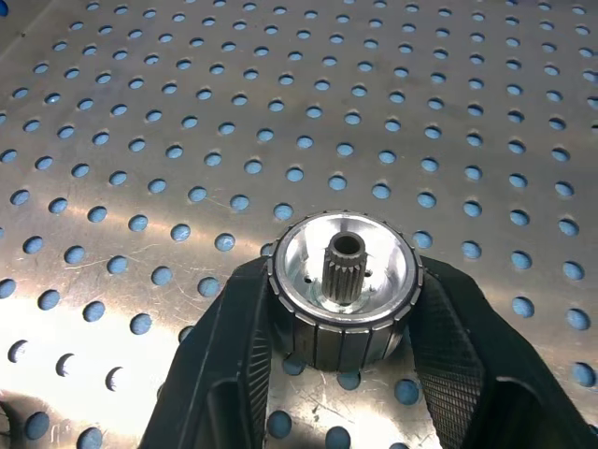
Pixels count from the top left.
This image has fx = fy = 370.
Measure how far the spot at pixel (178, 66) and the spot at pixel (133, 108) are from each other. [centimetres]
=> 3.4
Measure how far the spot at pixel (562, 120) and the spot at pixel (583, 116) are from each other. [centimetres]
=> 1.0
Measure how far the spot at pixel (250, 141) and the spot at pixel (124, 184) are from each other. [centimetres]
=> 5.1
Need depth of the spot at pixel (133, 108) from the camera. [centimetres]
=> 16.2
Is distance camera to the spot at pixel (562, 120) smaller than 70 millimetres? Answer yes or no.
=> no
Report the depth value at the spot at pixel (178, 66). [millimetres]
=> 179
